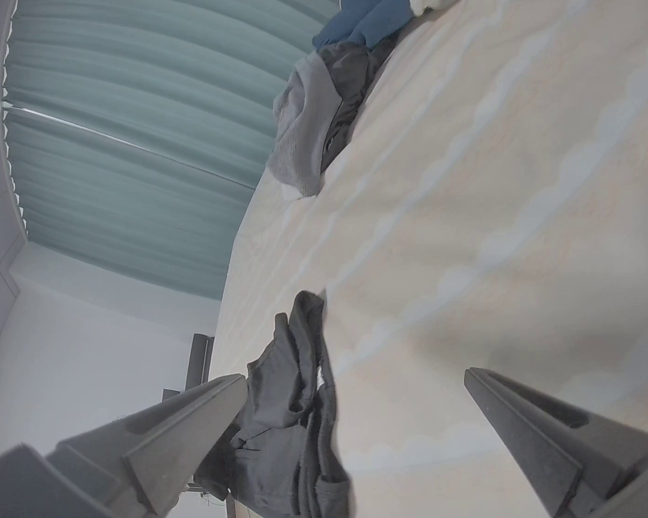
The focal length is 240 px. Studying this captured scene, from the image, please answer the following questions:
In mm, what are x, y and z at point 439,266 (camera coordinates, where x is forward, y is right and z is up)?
(129, 66, -5)

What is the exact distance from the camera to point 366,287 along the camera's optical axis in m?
0.188

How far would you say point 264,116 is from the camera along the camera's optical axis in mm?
1405

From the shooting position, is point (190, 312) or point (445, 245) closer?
point (445, 245)

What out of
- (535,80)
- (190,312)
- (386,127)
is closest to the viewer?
(535,80)

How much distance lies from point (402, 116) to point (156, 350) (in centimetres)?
299.5

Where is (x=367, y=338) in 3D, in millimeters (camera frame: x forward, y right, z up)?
(169, 31, -58)

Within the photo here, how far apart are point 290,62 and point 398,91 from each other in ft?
4.552

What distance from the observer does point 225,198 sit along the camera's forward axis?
1.835 meters

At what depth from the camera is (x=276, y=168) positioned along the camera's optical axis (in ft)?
1.115

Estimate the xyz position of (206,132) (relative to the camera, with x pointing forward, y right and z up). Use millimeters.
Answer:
(1432, -808, 846)

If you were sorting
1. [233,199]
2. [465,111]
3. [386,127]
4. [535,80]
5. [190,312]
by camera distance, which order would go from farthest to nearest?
[190,312]
[233,199]
[386,127]
[465,111]
[535,80]

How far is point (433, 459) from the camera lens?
9.1 cm

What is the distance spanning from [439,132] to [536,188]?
0.313 feet

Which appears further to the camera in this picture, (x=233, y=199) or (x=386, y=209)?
(x=233, y=199)

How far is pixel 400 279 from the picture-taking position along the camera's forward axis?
0.512 feet

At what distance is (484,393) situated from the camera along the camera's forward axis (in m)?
0.068

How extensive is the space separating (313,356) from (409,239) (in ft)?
0.455

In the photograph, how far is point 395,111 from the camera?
8.50 inches

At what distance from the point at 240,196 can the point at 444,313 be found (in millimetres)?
1941

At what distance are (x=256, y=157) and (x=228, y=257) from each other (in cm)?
109.3

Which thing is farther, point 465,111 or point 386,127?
point 386,127

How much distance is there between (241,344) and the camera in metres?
0.559
